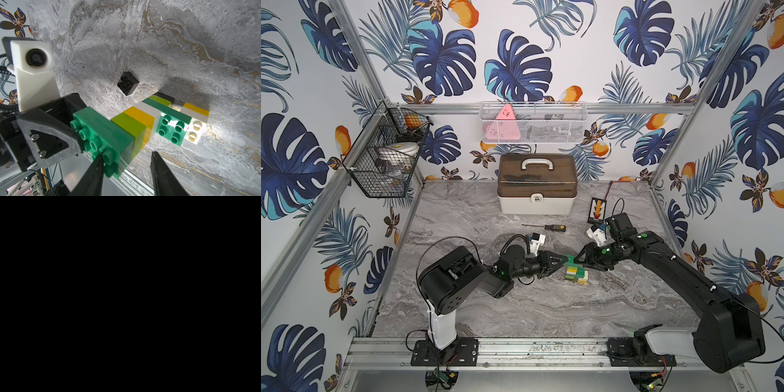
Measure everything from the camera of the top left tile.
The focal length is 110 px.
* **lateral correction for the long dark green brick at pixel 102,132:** Left
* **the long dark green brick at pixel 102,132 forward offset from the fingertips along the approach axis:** 0.7 cm
